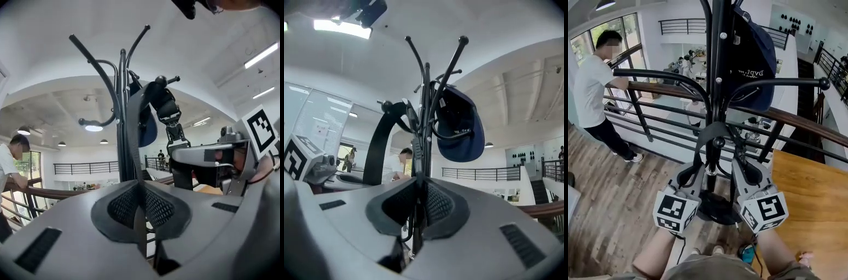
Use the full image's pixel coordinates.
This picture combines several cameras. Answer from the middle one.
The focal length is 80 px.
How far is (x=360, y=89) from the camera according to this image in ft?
4.793

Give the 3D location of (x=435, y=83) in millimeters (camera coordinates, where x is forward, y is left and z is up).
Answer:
(270, -43, 207)

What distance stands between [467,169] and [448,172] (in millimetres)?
1503

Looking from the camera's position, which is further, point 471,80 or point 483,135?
point 471,80

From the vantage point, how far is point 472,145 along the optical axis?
20.7 centimetres

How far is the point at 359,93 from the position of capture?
1449 mm

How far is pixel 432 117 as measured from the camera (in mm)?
188

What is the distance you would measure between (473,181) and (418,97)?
20.526 ft

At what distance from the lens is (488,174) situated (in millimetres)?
4465

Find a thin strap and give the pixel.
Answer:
[419, 164]

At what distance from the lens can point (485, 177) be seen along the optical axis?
4585 millimetres

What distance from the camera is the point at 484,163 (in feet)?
15.822

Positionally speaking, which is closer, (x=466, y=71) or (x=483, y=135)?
(x=483, y=135)

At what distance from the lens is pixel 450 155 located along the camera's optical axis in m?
0.239

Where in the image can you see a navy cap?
[461,131]

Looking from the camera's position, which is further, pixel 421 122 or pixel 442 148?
pixel 442 148

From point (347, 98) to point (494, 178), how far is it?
763.9 centimetres

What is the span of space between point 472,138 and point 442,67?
1.455 meters

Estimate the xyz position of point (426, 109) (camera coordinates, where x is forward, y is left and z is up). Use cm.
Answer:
(19.8, -0.5, 7.7)
